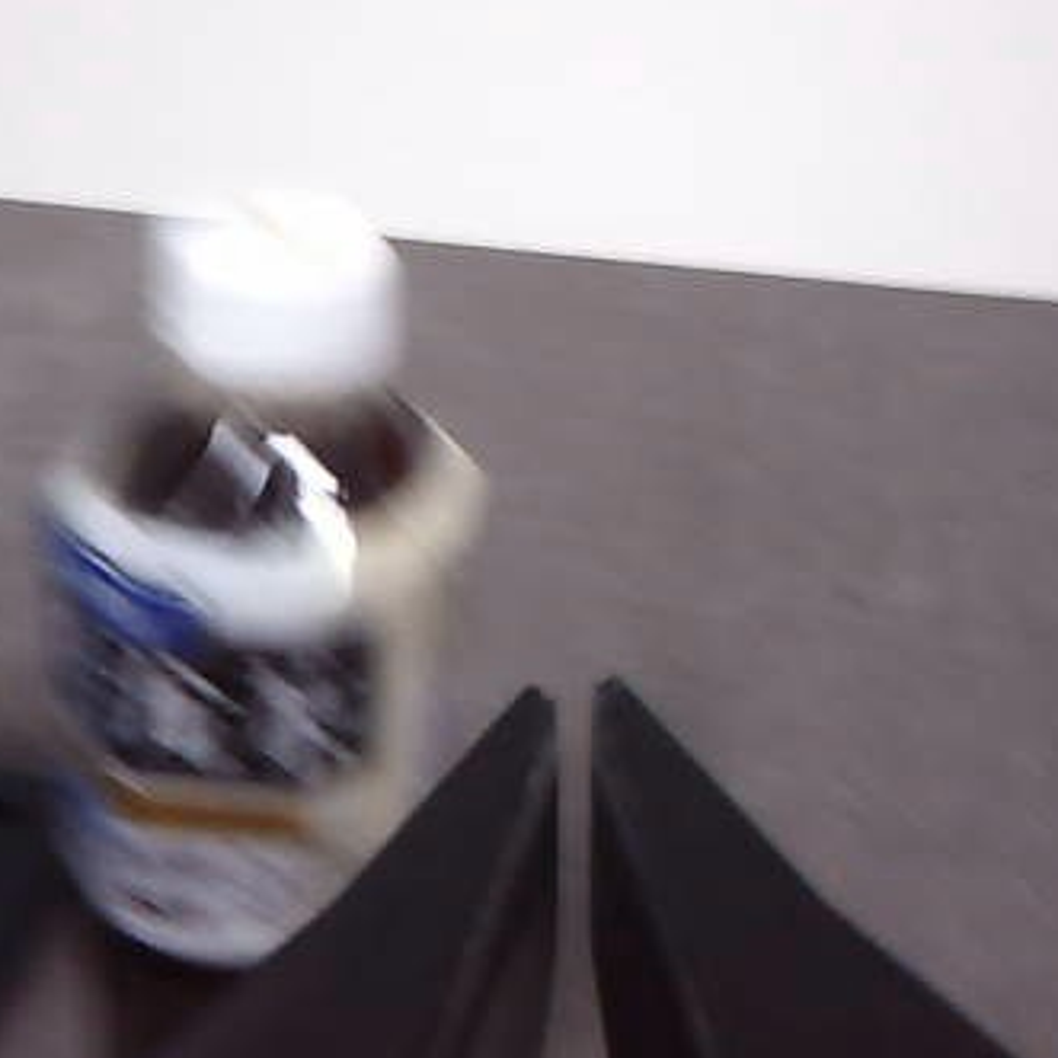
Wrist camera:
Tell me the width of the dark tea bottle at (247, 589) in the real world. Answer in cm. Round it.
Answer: Around 6 cm, I'd say.
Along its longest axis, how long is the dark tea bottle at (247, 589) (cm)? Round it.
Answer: About 12 cm.
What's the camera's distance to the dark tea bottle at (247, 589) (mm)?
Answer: Maybe 193 mm.
